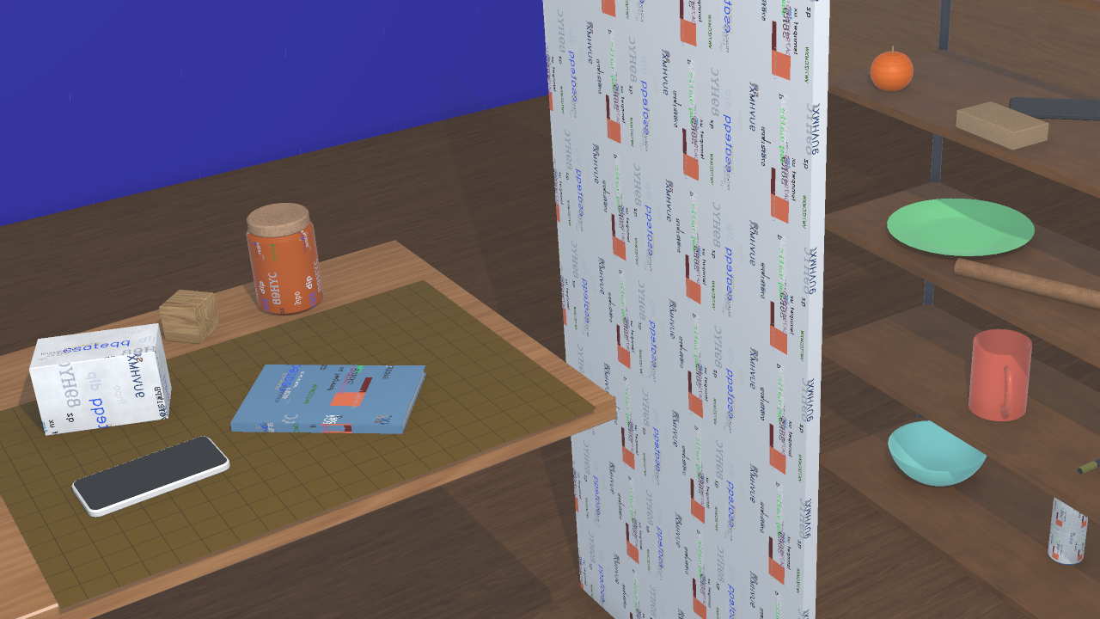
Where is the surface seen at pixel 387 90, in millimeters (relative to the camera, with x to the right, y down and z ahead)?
(-471, -632, 4290)

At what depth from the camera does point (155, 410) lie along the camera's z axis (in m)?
1.549

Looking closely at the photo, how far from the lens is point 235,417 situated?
1530 millimetres

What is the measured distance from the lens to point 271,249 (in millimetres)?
1716

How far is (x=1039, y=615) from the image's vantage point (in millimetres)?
2220

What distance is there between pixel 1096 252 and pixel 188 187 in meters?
2.567

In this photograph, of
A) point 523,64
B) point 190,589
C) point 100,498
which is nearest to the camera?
point 100,498

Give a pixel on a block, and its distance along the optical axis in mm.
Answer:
(189,316), 1693 mm

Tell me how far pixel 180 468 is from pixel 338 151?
9.356 feet

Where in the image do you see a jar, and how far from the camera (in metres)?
(284, 259), 1.722 metres

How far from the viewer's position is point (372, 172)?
4.067 metres

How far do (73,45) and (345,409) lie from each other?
2.610 meters

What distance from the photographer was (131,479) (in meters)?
1.440

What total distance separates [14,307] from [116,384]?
206.7 centimetres

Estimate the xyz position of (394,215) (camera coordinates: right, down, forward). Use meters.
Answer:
(-0.396, -0.240, 3.786)

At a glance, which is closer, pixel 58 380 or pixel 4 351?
pixel 58 380

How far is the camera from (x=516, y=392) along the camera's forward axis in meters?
1.561

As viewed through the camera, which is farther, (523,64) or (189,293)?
(523,64)

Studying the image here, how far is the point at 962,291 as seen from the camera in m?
2.165
